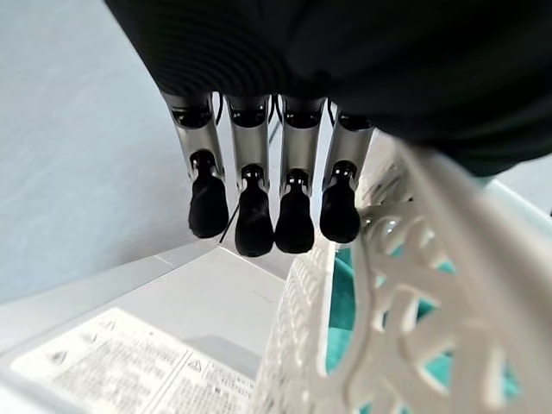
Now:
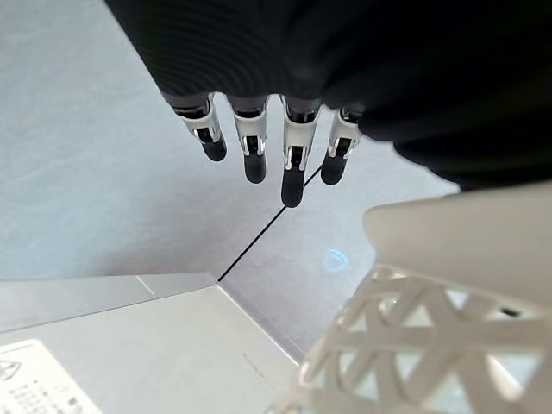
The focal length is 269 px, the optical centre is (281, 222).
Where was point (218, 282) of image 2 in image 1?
[220, 244]
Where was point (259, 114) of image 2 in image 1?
on the gripper
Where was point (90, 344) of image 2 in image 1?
[148, 303]
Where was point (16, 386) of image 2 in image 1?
[117, 334]
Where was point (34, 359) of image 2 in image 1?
[119, 318]
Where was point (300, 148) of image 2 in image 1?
moved
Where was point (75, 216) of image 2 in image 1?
[76, 219]
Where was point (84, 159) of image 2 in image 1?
[62, 165]
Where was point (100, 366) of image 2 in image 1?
[160, 314]
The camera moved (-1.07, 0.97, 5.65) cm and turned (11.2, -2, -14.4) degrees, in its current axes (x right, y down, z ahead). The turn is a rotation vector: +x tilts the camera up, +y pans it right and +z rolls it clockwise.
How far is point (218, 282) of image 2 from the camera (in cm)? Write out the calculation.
Match in image 1: (220, 244)
Lens distortion: small
Without the rotation = (220, 244) rotated by (-11.2, 2, 14.4) degrees = (218, 282)
Disparity in x = 218 - 218 = 0 px, too small to triangulate
Depth by eye ≈ 44.8 cm
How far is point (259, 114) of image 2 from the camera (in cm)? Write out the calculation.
Match in image 1: it moves with the camera, so can't triangulate
Depth by eye ≈ 11.8 cm
